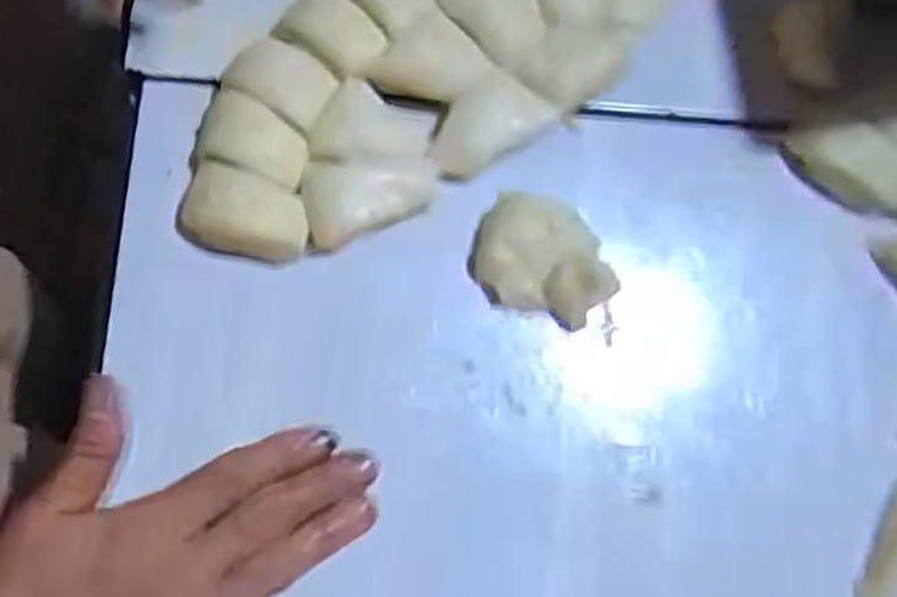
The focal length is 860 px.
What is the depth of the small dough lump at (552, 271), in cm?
37.5
